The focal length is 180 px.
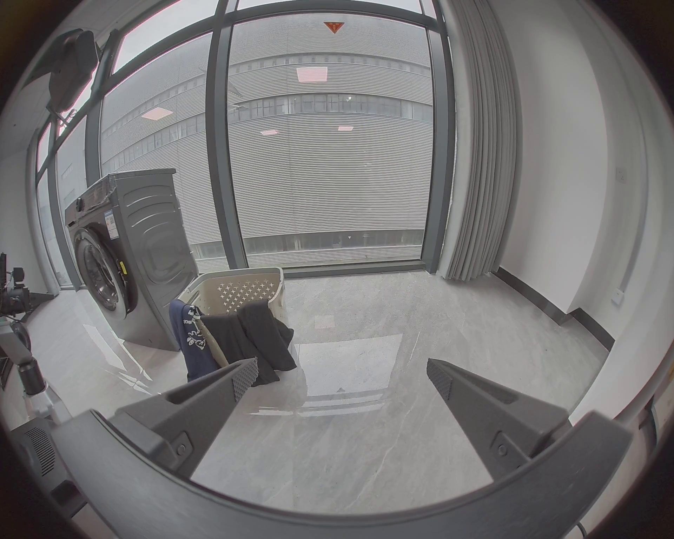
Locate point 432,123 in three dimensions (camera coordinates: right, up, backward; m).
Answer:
(0.683, 1.049, -1.002)

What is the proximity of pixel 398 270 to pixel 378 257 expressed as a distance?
0.184 meters

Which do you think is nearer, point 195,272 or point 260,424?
point 260,424

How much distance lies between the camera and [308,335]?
84.2cm

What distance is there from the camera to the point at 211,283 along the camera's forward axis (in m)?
0.685

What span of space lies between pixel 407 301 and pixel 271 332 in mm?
836

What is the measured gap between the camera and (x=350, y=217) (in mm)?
1276

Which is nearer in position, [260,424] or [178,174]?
[260,424]

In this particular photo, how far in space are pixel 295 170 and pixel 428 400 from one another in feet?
4.555

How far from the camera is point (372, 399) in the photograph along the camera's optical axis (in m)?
0.553

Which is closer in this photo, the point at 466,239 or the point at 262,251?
the point at 466,239

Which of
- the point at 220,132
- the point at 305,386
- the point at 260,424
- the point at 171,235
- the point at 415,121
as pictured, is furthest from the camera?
the point at 415,121

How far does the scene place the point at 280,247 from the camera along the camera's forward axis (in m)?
1.320

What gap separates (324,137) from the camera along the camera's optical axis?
1016 millimetres

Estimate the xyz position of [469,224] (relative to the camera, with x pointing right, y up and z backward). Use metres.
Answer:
(0.868, 0.299, -1.030)

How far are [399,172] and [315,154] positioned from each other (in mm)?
585

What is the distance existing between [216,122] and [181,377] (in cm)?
135.5

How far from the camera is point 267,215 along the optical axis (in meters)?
1.206

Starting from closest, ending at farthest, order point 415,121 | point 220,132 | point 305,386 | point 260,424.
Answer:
1. point 260,424
2. point 305,386
3. point 220,132
4. point 415,121

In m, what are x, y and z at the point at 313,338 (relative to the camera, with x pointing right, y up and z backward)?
(-0.111, -0.326, -0.825)

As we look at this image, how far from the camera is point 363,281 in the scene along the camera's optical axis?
50.81 inches

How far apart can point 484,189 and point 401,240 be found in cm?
70.4

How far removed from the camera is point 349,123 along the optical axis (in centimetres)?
98.8
